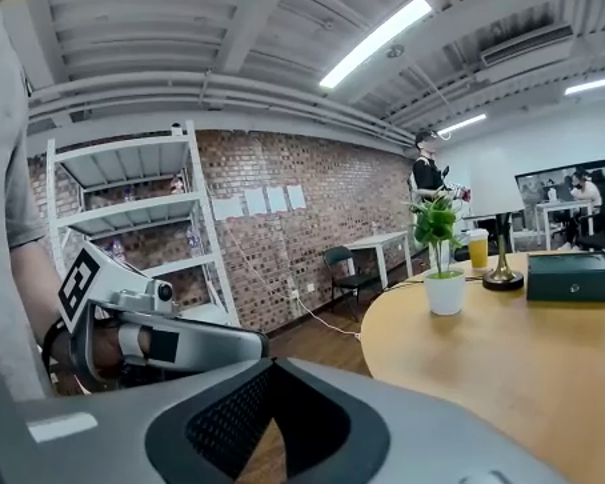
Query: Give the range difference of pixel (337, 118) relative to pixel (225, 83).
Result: around 1.10 m
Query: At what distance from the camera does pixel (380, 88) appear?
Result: around 2.79 m
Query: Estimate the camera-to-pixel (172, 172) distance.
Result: around 1.67 m
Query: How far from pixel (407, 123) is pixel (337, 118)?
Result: around 1.77 m
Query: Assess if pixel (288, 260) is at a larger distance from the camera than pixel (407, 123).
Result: no
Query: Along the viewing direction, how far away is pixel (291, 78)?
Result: around 2.28 m
